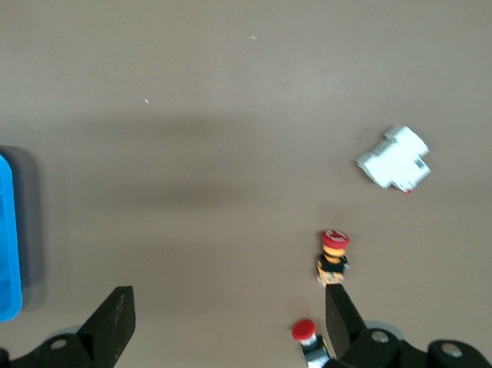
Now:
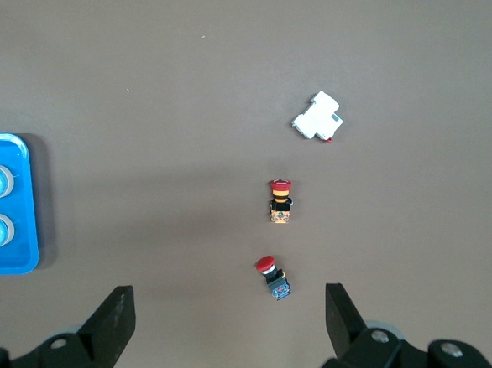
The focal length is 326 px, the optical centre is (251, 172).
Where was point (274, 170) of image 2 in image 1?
[328, 218]
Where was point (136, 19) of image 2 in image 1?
[163, 5]
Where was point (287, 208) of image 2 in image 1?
[340, 269]
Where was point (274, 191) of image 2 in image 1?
[326, 247]
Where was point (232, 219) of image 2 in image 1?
[267, 272]
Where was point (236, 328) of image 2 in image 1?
out of view
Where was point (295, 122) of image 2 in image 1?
[364, 163]
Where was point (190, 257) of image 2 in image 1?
[210, 312]
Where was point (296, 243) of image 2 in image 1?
hidden
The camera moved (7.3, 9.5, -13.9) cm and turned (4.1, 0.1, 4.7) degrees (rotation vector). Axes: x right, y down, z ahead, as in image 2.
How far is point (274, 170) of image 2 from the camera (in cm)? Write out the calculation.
In image 1: (328, 218)
Lens distortion: small
Corrected for the turn = (328, 218) rotated by (-4.1, -0.1, -4.7) degrees = (333, 235)
Parallax in y = 235 − 170 = 65 px
Pixels from centre = 235 − 172 = 63 px
Depth = (focal length × move down − pixels from centre × move ahead) / parallax = (326 × 9.5 − 63 × (-13.9)) / 65 = (3097 − (-875.7)) / 65 = 3972.7 / 65 = 61.1 cm
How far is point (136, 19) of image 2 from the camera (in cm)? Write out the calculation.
In image 1: (163, 5)
Lens distortion: small
Corrected for the turn = (163, 5) rotated by (-4.1, -0.1, -4.7) degrees = (153, 41)
Parallax in y = 41 − 19 = 22 px
Pixels from centre = 41 − 172 = -131 px
Depth = (focal length × move down − pixels from centre × move ahead) / parallax = (326 × 9.5 − (-131) × (-13.9)) / 22 = (3097 − 1820.9) / 22 = 1276.1 / 22 = 58.0 cm
